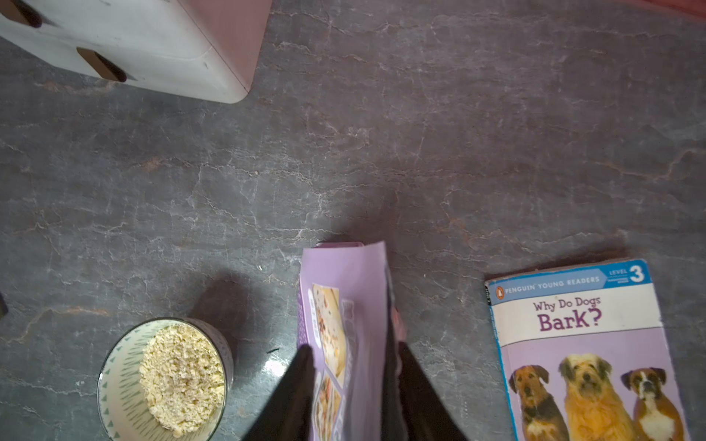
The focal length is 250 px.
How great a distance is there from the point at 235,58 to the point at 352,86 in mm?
129

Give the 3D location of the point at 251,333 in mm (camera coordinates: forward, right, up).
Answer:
(280, -114, -118)

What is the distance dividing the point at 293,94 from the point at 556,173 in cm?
31.6

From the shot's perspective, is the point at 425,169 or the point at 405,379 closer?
the point at 405,379

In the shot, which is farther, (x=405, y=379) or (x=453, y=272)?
(x=453, y=272)

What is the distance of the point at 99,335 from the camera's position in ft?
0.928

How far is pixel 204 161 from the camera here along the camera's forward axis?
0.964 ft

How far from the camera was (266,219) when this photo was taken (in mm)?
288

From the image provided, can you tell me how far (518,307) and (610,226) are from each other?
135mm

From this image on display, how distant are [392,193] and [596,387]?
27.6 centimetres

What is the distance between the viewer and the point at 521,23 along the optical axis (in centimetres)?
29.7

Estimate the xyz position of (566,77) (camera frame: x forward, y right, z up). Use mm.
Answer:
(291, 249, 156)

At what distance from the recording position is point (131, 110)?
300 millimetres

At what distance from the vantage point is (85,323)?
0.932 ft

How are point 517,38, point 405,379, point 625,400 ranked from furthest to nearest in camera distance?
1. point 517,38
2. point 625,400
3. point 405,379

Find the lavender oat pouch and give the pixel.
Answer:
[344, 298]

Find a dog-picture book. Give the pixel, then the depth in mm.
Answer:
(575, 344), 261 mm

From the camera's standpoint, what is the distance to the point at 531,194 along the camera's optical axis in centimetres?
28.4

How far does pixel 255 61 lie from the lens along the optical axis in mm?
295
